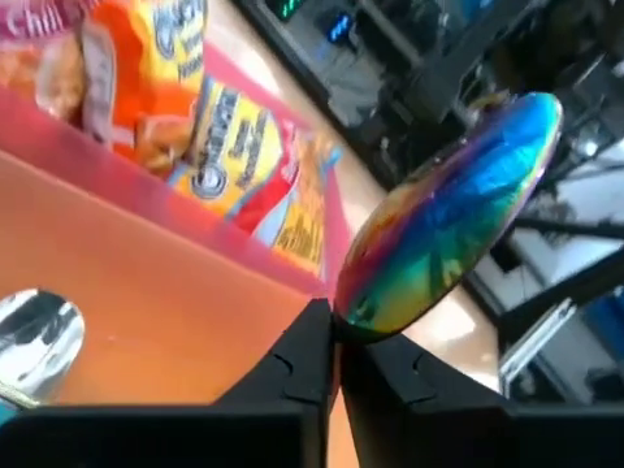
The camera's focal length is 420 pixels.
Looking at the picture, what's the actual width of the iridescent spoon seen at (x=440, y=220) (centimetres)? 1.9 centimetres
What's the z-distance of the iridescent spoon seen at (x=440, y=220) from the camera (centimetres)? 6.9 centimetres
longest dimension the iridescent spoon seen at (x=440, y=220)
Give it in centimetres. 5.7 centimetres
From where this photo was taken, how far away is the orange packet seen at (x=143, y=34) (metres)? 0.186 metres
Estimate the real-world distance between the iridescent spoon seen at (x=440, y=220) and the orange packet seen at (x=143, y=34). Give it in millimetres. 172 millimetres
